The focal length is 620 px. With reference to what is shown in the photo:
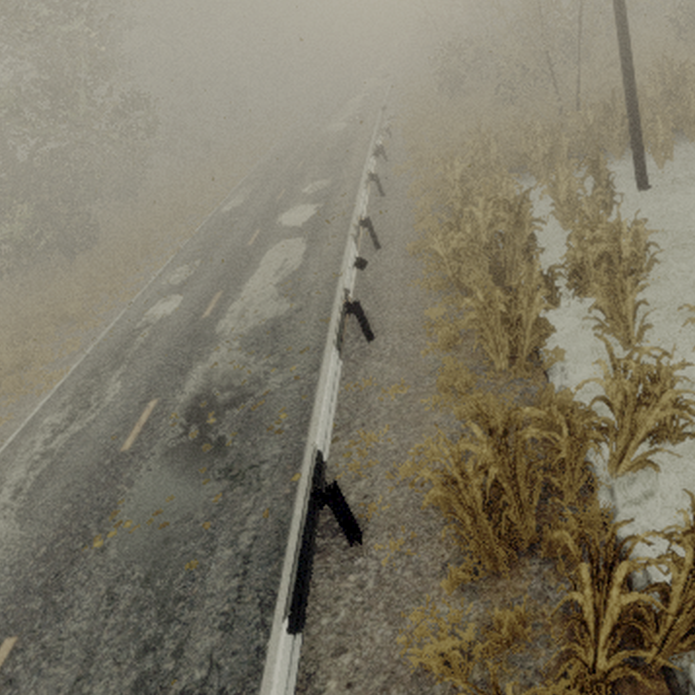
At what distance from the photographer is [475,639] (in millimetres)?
6347

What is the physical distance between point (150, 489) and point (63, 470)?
262 cm

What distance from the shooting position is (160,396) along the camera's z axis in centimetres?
1329

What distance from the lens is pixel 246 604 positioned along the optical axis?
778 centimetres

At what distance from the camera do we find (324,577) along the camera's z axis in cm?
781

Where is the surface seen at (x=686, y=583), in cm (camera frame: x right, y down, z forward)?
(294, 202, 529)

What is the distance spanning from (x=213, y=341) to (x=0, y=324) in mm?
12601

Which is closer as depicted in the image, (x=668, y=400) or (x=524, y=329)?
(x=668, y=400)

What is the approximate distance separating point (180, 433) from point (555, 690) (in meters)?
8.09

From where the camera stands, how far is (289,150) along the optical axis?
3494 centimetres

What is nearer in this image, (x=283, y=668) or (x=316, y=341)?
(x=283, y=668)

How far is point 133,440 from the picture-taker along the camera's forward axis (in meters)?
12.1

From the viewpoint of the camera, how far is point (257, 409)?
1141 cm

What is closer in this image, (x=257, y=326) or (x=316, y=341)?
(x=316, y=341)

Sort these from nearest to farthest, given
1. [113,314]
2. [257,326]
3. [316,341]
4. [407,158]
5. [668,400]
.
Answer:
[668,400], [316,341], [257,326], [113,314], [407,158]

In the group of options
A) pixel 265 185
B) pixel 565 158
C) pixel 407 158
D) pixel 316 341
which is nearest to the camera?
pixel 316 341

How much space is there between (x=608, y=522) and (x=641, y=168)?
1038 centimetres

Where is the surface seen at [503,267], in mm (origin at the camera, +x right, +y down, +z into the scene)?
(3278, -1697, 12569)

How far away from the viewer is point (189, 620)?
7.90 metres

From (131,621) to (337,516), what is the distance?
2.71 metres

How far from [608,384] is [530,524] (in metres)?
1.95

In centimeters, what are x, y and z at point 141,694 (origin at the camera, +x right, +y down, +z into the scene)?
(-205, 352, 730)

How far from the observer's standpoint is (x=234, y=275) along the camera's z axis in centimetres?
1840
